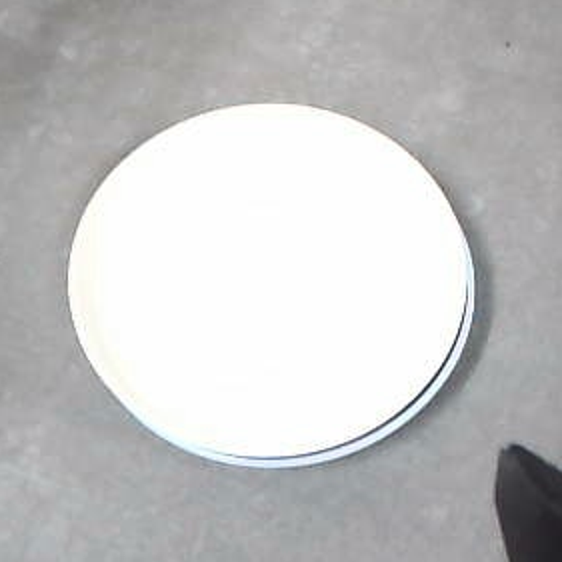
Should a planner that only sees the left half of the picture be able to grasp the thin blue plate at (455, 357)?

no

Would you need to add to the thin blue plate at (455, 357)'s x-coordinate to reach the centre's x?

no

